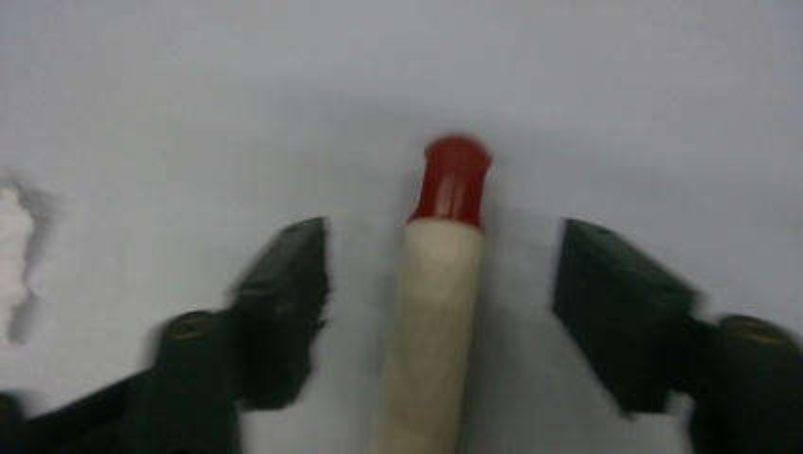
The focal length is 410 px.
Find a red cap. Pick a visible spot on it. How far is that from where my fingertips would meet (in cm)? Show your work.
Where the fingertips would meet: pixel (433, 250), depth ≈ 11.2 cm
Red cap: pixel (459, 157), depth ≈ 12.3 cm
Forward = object depth - fingertip depth = 12.3 - 11.2 = 1.1 cm
Right of the fingertips ≈ 0.8 cm
Down from the fingertips ≈ -2.7 cm
Total distance = sqrt(forward^2 + right^2 + down^2) = sqrt(1.1^2 + 0.8^2 + (-2.7)^2) = 3.0 cm
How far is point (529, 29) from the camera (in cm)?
16.6
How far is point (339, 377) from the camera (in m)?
0.122
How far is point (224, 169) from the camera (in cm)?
14.7
